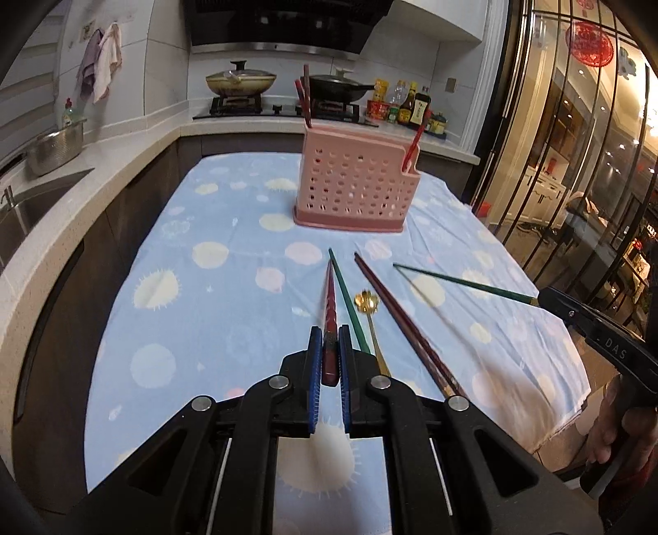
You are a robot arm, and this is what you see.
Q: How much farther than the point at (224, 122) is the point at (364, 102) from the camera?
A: 21.7 in
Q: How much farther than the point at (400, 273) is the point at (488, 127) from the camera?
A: 24.0 in
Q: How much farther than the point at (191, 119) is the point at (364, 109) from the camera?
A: 20.9 in
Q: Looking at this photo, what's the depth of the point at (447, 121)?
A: 46.0 in
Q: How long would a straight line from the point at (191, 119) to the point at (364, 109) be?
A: 38.2 in
